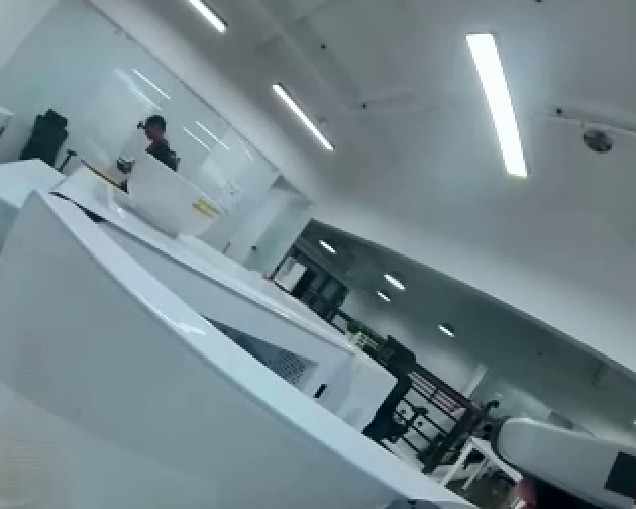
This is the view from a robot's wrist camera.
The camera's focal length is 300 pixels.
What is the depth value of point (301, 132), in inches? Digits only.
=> 230.2
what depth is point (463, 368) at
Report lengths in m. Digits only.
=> 4.193
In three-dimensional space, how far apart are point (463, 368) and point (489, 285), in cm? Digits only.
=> 183.1
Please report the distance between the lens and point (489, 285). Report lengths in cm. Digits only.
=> 314.5
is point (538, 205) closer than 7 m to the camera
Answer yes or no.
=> yes
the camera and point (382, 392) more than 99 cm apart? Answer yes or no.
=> no
